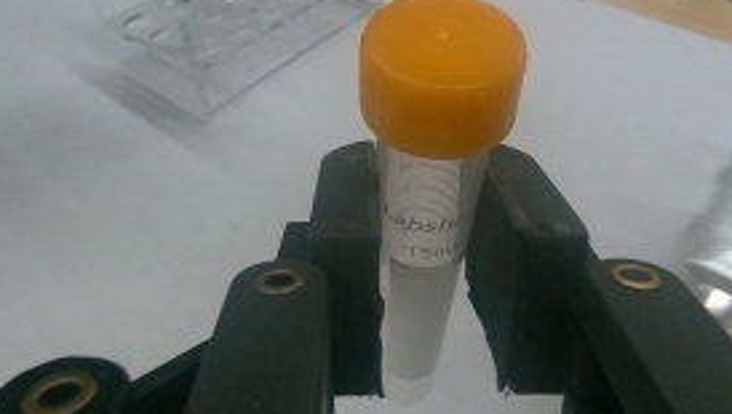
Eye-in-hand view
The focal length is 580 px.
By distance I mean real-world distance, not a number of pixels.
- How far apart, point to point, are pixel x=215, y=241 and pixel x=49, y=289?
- about 6.8 cm
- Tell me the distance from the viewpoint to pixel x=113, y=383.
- about 6.0 cm
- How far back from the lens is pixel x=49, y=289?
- about 24.0 cm
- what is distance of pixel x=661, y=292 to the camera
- about 7.0 cm
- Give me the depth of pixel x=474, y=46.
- about 6.4 cm
